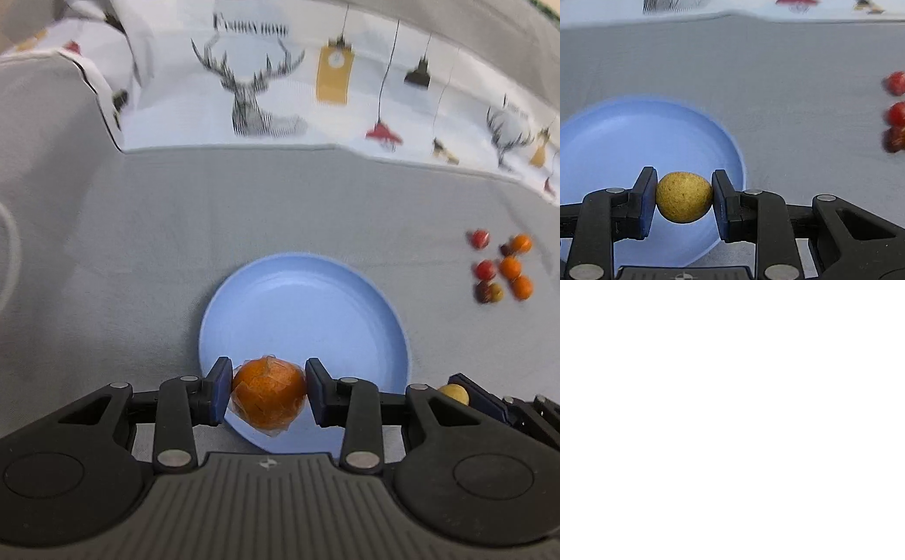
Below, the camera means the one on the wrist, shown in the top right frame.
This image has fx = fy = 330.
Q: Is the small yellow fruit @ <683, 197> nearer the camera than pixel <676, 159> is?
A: yes
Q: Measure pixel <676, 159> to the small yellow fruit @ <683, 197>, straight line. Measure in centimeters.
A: around 19.7 cm
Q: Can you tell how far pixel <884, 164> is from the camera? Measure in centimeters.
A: around 33.1 cm
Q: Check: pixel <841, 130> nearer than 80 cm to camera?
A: yes
